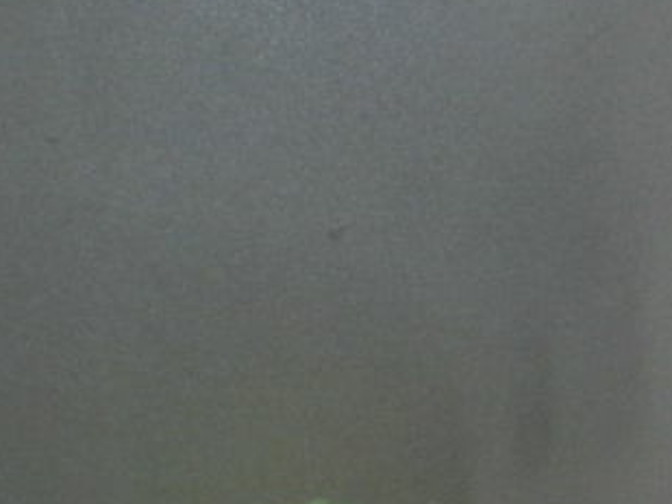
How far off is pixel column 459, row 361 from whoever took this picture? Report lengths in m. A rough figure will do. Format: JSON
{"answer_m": 0.20}
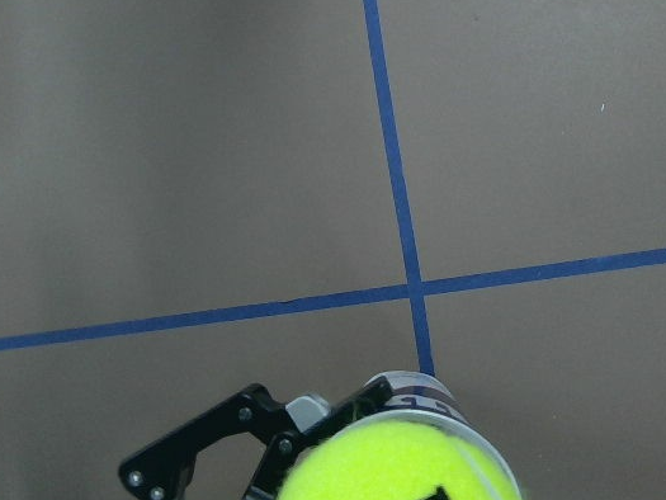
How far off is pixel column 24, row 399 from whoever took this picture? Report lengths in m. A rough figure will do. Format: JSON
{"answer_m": 0.48}
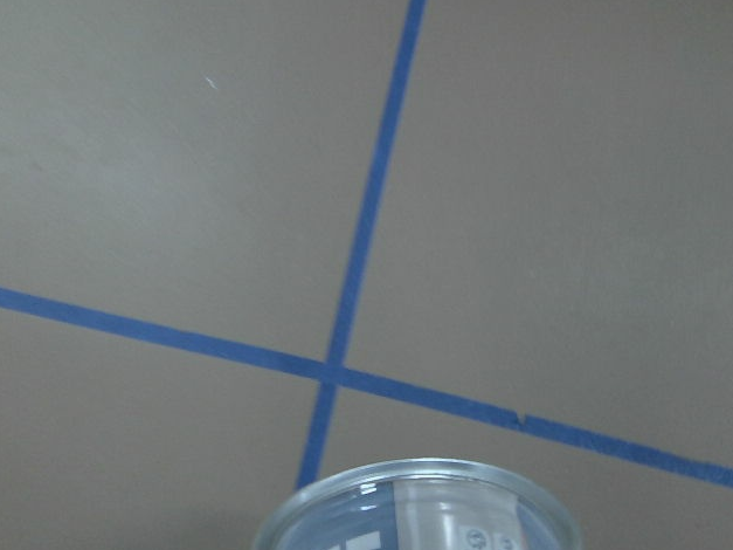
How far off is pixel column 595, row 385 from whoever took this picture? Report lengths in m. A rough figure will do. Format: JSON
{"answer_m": 0.31}
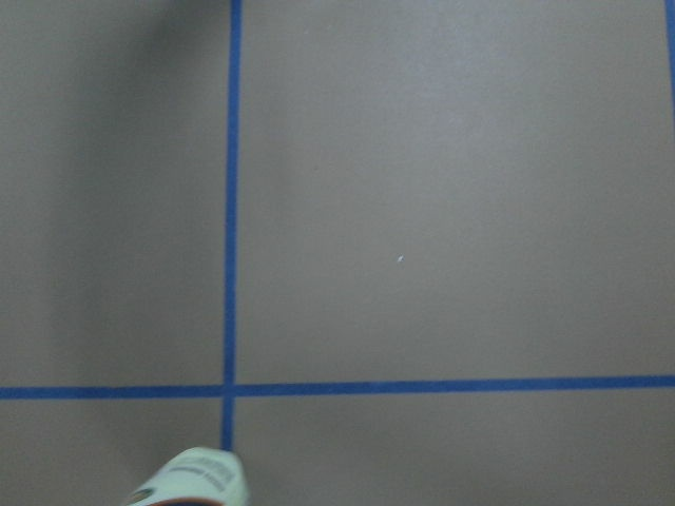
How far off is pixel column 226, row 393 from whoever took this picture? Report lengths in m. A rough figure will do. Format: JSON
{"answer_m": 0.41}
